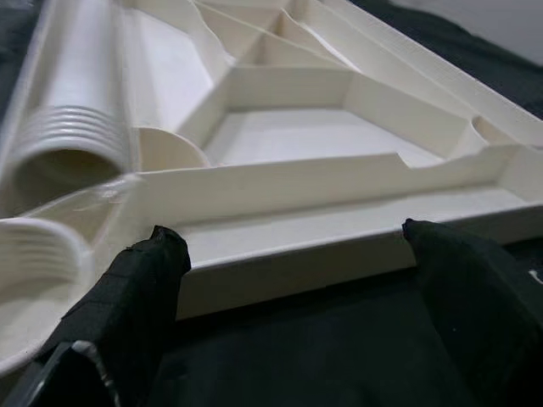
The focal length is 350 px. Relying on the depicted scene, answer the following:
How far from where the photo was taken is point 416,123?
262 mm

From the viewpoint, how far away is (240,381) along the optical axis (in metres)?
0.12

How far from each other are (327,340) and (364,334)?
0.02 meters

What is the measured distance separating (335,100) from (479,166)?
0.12 meters

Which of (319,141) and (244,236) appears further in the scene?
(319,141)

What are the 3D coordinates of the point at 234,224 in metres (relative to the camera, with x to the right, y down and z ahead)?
(-0.022, 0.010, 0.171)

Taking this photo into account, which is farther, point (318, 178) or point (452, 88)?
point (452, 88)

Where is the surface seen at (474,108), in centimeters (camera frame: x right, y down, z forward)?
(15.9, -7.8, 28.4)

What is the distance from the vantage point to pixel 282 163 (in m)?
0.16

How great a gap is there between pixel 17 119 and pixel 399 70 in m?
0.30

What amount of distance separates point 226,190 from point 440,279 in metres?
0.10

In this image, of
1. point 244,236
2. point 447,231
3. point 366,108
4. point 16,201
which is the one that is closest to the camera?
point 447,231

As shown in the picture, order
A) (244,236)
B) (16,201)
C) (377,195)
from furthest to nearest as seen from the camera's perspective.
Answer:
(377,195) > (244,236) > (16,201)

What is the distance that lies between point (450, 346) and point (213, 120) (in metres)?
0.19

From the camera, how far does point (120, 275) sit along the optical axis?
7.0 centimetres

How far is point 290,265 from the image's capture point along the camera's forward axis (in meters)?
0.13

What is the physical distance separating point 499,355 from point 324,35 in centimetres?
39.9

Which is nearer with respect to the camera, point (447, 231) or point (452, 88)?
point (447, 231)

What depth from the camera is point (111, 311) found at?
0.06 meters

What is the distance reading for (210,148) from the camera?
0.21m

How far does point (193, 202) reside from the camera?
0.16 metres

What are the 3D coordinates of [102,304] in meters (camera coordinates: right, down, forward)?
(-0.032, 0.018, 0.063)

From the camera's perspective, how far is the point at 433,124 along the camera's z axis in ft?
0.84
